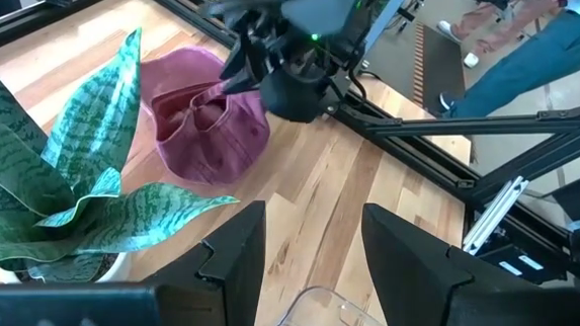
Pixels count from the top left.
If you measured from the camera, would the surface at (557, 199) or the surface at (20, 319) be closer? the surface at (20, 319)
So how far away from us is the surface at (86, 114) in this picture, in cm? ~22.5 centimeters
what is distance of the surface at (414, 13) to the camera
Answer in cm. ~293.7 centimeters
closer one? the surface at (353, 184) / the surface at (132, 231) the surface at (132, 231)
